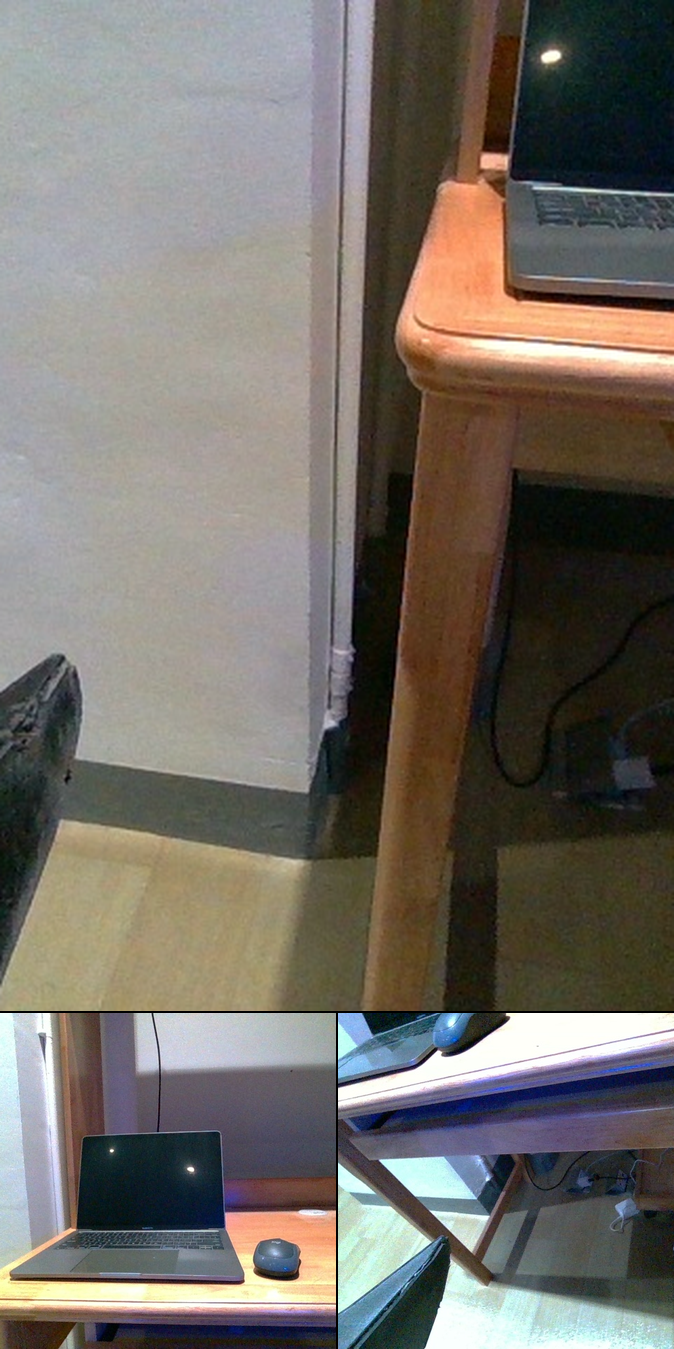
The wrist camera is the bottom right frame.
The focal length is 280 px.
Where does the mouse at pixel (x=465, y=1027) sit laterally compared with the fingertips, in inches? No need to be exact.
About 4 in left.
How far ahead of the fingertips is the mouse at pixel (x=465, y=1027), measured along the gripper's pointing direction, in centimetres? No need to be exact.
Something like 27 cm.
